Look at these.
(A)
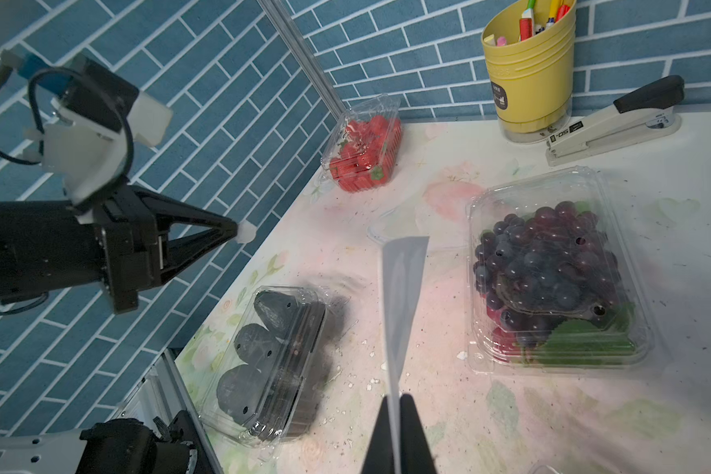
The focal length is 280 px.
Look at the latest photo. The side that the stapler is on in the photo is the right.
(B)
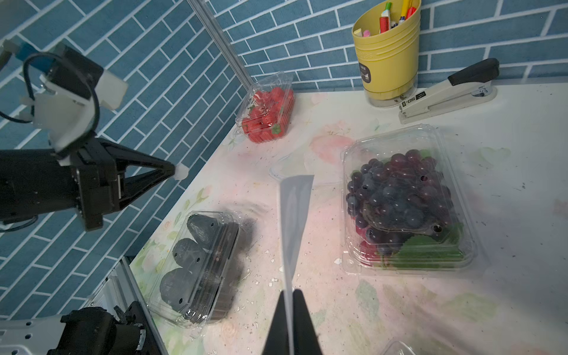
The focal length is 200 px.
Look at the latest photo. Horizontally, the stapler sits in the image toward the right.
